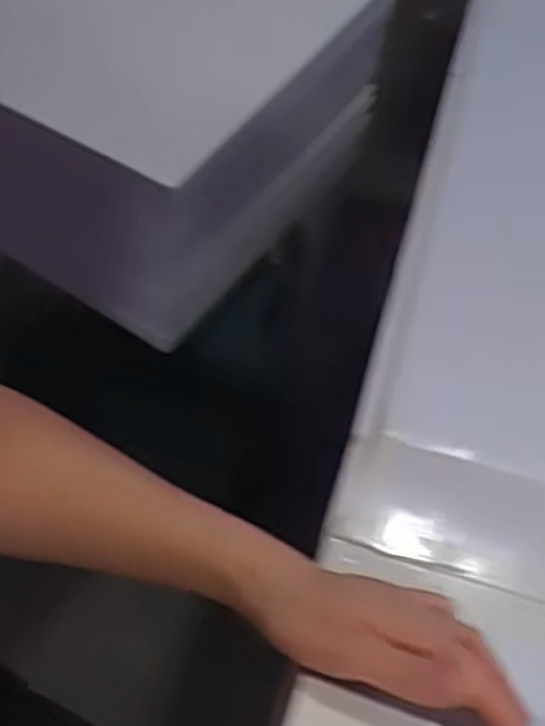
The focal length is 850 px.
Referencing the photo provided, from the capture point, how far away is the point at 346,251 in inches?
56.69

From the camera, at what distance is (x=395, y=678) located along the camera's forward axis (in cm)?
41.0

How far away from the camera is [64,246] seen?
0.775 metres

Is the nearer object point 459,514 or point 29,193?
point 459,514

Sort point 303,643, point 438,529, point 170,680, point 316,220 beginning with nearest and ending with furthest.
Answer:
point 303,643 < point 438,529 < point 170,680 < point 316,220

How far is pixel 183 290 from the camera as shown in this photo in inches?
29.49

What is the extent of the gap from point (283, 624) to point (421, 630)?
0.067 meters

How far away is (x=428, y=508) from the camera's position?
0.509 metres

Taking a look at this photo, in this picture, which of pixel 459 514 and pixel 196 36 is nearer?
pixel 459 514

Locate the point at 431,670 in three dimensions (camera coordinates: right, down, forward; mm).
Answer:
(74, 145, 411)

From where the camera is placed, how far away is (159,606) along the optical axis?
26.49 inches

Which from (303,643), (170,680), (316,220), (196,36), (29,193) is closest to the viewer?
(303,643)

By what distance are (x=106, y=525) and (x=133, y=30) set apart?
0.667m

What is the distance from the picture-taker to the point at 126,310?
80.2 centimetres

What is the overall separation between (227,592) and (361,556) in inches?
4.22

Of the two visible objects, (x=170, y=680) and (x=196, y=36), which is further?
(x=196, y=36)

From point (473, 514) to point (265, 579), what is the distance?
0.144 metres

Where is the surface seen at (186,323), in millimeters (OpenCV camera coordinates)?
(-81, -37, 789)

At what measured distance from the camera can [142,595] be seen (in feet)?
2.218

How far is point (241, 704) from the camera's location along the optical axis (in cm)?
65.9

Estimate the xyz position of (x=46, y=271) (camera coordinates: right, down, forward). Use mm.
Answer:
(-223, -91, 827)

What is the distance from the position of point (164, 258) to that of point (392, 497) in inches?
12.06

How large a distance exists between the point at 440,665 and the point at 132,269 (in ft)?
1.478
